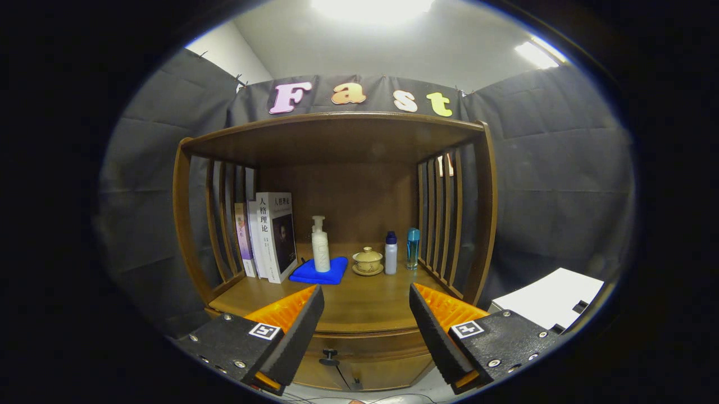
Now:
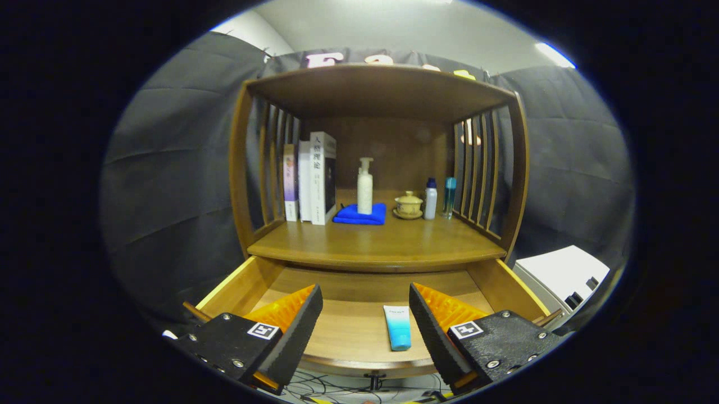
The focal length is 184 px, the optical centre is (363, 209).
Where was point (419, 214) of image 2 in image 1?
[380, 269]
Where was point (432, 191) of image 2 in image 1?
[392, 247]
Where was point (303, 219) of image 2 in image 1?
[261, 276]
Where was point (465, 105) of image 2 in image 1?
[429, 145]
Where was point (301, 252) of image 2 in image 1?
hidden
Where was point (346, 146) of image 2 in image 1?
[302, 197]
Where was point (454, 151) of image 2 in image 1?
[418, 196]
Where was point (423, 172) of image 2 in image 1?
[385, 221]
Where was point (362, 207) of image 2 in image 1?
[318, 265]
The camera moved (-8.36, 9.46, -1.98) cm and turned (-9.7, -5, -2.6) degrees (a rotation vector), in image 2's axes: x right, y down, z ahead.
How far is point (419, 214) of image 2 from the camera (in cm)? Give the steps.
Match in image 1: (380, 269)
Lens distortion: too large to triangulate
Depth ≈ 52.1 cm
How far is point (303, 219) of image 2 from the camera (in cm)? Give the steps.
Match in image 1: (261, 276)
Lens distortion: too large to triangulate
Depth ≈ 48.1 cm
